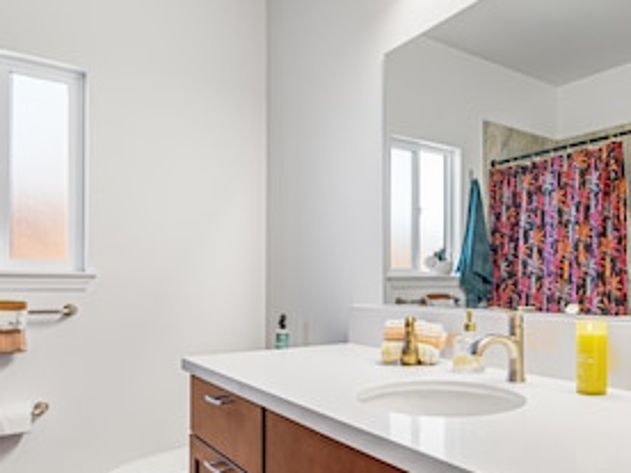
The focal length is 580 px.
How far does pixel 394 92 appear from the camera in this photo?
6.73 ft

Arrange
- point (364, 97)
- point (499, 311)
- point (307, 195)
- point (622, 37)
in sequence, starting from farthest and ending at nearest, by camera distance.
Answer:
1. point (307, 195)
2. point (364, 97)
3. point (499, 311)
4. point (622, 37)

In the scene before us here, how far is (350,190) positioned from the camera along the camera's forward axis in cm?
230

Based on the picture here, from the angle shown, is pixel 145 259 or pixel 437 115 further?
pixel 145 259

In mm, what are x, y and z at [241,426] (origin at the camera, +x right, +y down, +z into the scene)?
(-162, 465, 1448)

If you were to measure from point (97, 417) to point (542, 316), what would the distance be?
79.1 inches

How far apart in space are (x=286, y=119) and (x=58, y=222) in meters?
1.04

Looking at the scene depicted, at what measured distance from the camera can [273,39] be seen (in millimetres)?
3082

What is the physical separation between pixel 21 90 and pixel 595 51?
229cm

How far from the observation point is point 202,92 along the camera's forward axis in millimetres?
2990

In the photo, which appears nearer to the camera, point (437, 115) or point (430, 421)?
point (430, 421)

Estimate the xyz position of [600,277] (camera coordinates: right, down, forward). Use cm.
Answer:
(68, 9, 125)

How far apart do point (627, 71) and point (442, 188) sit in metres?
0.72

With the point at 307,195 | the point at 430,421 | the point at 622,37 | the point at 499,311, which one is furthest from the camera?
the point at 307,195

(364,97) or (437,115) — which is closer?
(437,115)

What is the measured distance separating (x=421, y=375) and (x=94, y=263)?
1694 mm

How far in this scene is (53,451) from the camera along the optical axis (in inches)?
102

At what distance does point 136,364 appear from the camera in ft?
9.03

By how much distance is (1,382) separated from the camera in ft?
8.32

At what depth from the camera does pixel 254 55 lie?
312cm

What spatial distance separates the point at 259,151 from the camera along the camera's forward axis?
10.2ft

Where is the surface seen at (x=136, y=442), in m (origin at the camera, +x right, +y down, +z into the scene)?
(-0.73, 0.91, 2.71)

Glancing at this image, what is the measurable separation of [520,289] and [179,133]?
1.89 metres
